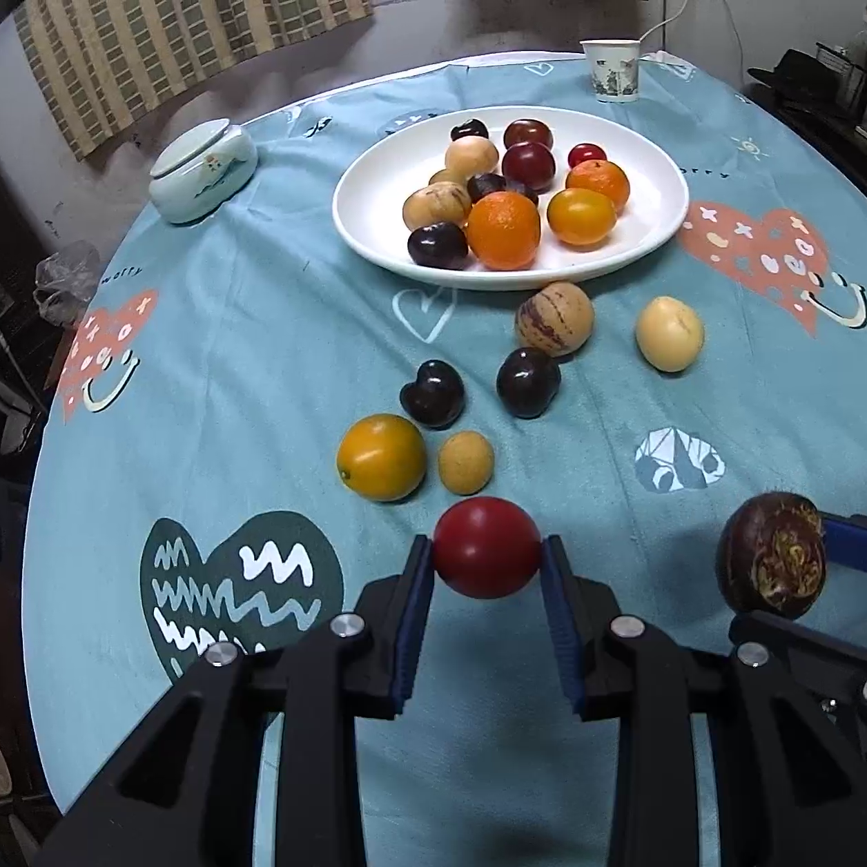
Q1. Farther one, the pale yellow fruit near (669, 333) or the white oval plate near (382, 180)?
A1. white oval plate

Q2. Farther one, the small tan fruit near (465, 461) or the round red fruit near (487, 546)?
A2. small tan fruit

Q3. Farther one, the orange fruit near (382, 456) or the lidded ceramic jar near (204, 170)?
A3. lidded ceramic jar

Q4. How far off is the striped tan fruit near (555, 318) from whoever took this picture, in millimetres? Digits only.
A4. 191

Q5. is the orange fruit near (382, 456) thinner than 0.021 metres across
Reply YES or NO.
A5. NO

